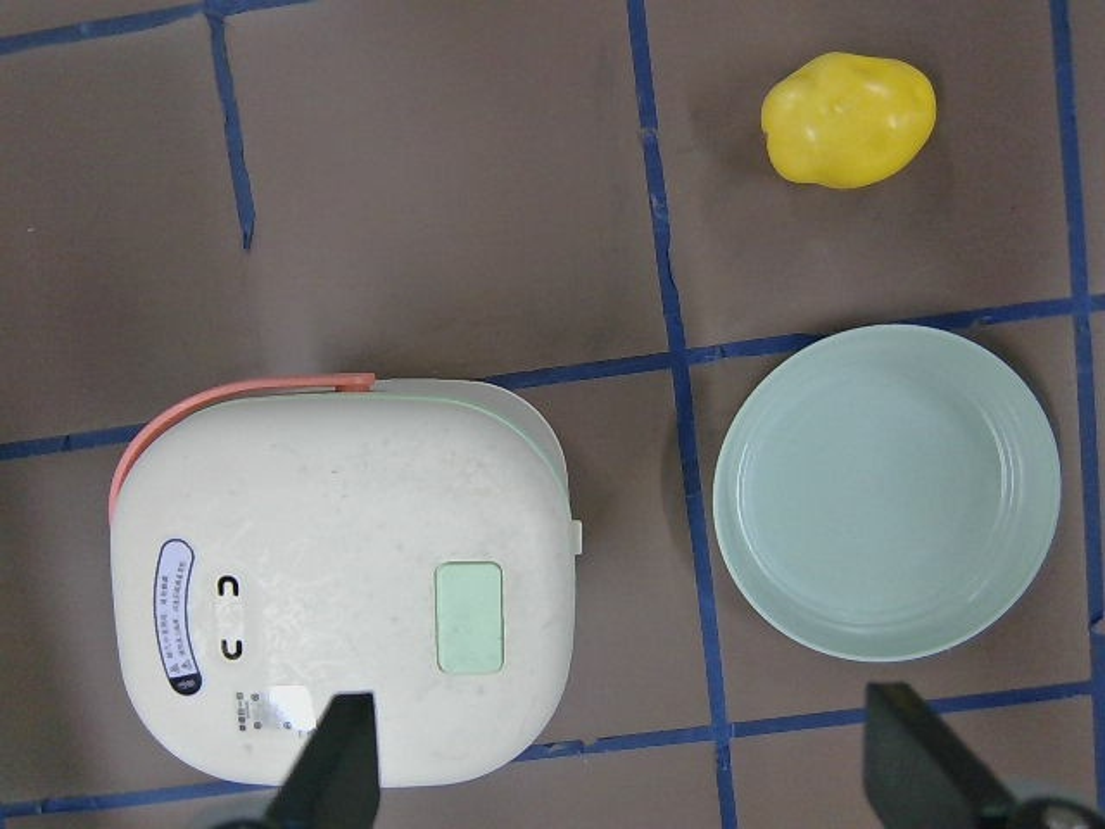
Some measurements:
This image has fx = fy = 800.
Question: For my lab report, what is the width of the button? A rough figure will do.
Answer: 1 inch or so.

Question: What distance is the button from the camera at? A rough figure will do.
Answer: I'd say 12 inches.

